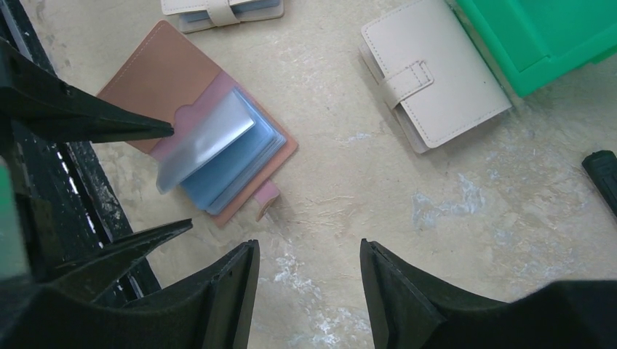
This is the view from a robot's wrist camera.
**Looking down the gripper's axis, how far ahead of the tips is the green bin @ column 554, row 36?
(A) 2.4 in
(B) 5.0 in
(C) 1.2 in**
B

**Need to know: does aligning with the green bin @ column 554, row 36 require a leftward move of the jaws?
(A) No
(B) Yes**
A

